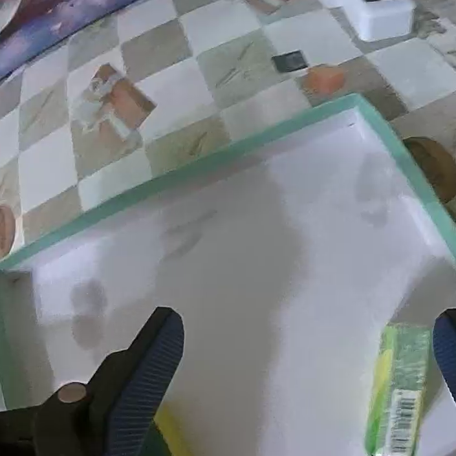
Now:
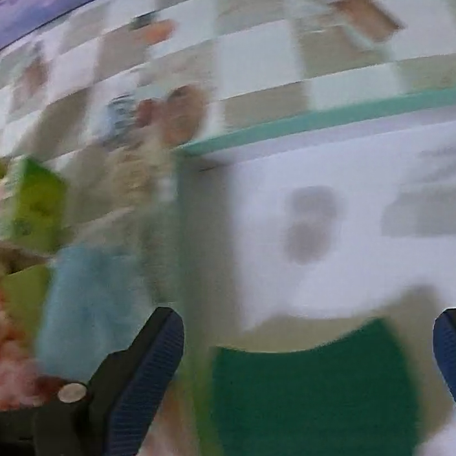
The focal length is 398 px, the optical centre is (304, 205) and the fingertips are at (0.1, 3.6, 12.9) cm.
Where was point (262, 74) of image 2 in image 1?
[49, 184]
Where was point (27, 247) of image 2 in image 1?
out of view
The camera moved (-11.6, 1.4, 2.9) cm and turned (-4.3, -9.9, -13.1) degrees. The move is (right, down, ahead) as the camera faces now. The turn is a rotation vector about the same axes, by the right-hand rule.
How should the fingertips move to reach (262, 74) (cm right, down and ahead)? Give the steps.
In image 1: (49, 184)
Lens distortion: too large to triangulate
Depth ≈ 27.5 cm
Right of the camera ≈ -3.1 cm
Down from the camera ≈ -9.4 cm
Offset = (right, down, depth) - fingertips = (-3.1, -9.4, 27.5) - (0.1, 3.6, 12.9) = (-3.2, -13.0, 14.6) cm
Between the fingers? no
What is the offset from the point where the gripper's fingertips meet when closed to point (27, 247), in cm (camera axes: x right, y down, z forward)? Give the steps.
In image 1: out of view, so can't triangulate
Depth ≈ 22.8 cm
Right of the camera ≈ -19.4 cm
Down from the camera ≈ 3.0 cm
Offset = (right, down, depth) - fingertips = (-19.4, 3.0, 22.8) - (0.1, 3.6, 12.9) = (-19.5, -0.6, 9.9) cm
Between the fingers? no
